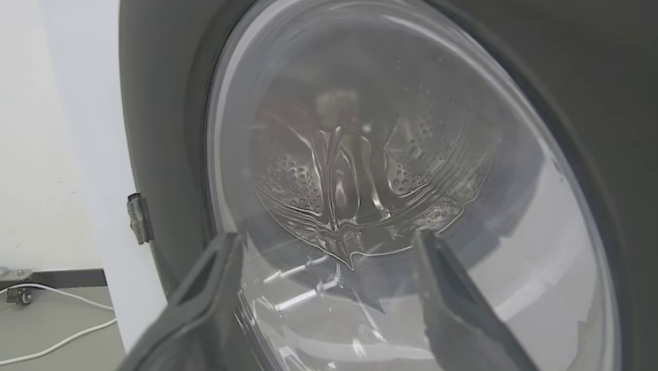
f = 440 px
range offset point (x=7, y=226) behind point (x=71, y=62): 26 in
range offset point (x=91, y=274) behind point (x=99, y=334): 6 in
point (x=19, y=271) depth (from camera): 42 in
point (x=41, y=300) range from camera: 41 in
estimated depth of point (x=31, y=79): 37 in
measured distance point (x=91, y=274) to point (x=41, y=300): 5 in
distance point (x=99, y=334) to point (x=31, y=79): 22 in
